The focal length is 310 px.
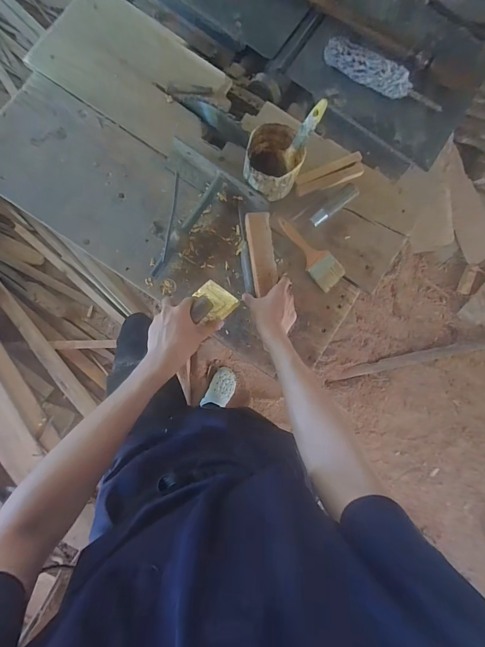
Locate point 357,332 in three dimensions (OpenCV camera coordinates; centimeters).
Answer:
(55.6, 4.3, 150.8)

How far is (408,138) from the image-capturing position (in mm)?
797

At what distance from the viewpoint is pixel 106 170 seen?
0.704 meters

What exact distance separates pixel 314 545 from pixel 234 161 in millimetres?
729

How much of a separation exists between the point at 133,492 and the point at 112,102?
2.640ft

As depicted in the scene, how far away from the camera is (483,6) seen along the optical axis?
1256 mm

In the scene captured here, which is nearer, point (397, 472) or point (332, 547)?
point (332, 547)

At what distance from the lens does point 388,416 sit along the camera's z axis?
1560 millimetres

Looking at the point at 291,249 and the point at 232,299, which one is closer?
the point at 232,299

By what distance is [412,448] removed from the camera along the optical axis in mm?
1581

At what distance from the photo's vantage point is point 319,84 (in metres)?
0.798

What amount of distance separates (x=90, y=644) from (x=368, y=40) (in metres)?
1.209

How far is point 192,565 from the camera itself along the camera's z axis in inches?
10.41

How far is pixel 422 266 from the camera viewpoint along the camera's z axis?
1.561m

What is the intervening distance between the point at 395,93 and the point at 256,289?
649 millimetres

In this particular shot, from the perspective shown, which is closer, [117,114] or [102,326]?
[117,114]

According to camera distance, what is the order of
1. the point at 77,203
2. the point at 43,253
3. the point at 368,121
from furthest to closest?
the point at 43,253
the point at 368,121
the point at 77,203

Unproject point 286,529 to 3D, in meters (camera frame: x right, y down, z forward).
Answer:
(0.043, 0.202, 0.306)

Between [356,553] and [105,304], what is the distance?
4.728 ft

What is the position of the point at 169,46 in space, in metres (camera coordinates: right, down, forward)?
(-0.163, -0.617, 0.693)

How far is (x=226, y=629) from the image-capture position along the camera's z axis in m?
0.208

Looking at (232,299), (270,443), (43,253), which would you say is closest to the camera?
(270,443)

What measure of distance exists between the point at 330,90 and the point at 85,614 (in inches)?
41.33
